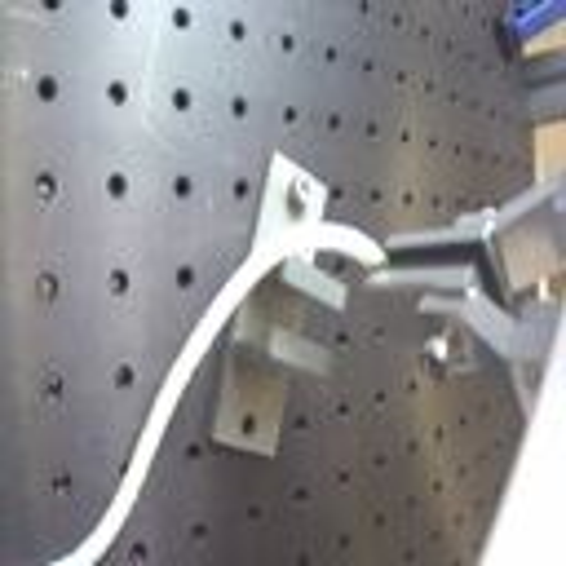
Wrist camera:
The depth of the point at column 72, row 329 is 14.1 centimeters.
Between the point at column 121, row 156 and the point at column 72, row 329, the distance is 4.7 centimeters.
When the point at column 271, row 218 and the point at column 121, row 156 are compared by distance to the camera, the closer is the point at column 121, row 156.
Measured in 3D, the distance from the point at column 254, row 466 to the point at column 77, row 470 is 7.1 centimeters.
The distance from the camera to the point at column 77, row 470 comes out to 14.1 centimeters.
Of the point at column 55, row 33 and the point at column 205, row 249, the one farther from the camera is the point at column 205, row 249.
